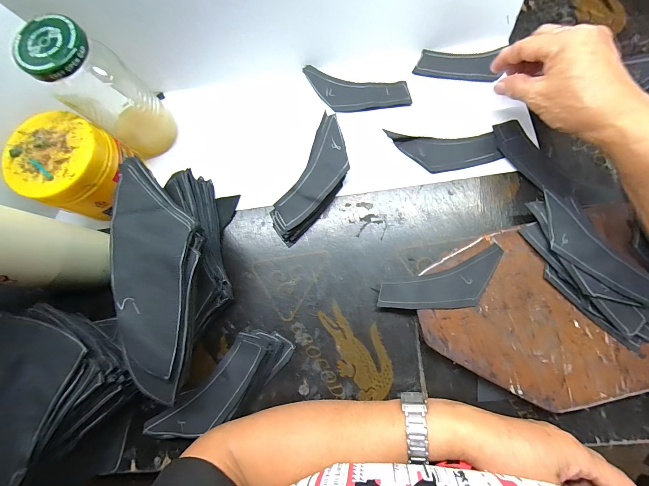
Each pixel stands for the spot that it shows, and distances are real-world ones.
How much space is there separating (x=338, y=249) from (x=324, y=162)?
99 mm

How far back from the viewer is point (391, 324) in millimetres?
312

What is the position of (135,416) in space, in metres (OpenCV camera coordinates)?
(-0.202, 0.185, 0.314)

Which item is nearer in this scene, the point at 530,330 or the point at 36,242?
the point at 530,330

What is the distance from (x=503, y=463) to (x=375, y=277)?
0.607ft

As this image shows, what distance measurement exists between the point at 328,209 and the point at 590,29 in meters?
0.27

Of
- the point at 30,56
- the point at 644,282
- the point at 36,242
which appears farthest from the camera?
the point at 36,242

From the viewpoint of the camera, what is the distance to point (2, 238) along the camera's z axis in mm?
283

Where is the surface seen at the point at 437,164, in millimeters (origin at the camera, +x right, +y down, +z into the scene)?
(131, -92, 333)

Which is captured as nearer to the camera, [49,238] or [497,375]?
[497,375]

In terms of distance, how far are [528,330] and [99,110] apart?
499 millimetres

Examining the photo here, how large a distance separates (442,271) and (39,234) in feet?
1.53

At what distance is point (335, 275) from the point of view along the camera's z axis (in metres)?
0.33

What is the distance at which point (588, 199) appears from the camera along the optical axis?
0.30 meters

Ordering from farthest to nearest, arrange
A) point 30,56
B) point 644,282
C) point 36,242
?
point 36,242
point 644,282
point 30,56

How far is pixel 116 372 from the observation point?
0.27 m

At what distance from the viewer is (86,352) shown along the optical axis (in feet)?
0.83

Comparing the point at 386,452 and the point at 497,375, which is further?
the point at 497,375

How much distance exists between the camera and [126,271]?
25.7 cm

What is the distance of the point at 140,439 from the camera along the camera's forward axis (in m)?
0.32

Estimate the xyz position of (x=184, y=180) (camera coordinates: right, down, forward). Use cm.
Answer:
(-15.4, -6.9, 32.0)

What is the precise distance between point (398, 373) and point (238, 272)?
211mm

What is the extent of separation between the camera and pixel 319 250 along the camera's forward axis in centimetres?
33.3
